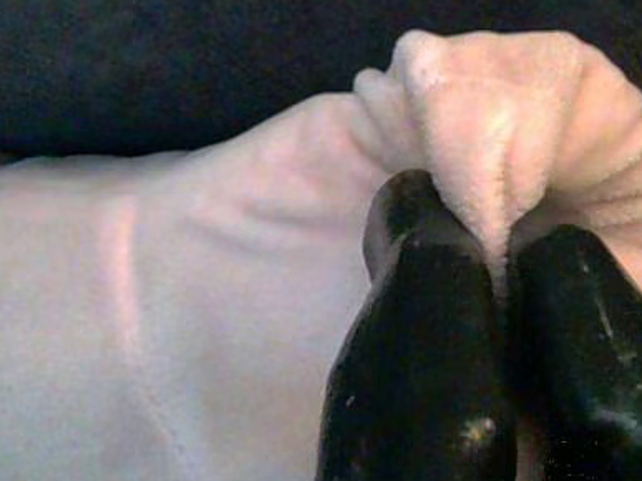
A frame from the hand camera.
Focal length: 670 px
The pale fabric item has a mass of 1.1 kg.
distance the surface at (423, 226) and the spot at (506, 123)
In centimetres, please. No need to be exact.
2
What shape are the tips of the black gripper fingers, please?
Rounded and blunt.
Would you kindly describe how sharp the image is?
Rather soft and slightly blurry.
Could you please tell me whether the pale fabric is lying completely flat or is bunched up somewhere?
The pale fabric is bunched up near the gripper's fingers.
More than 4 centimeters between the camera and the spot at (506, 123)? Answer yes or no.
yes
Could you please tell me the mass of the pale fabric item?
The pale fabric item has a mass of 1.1 kg.
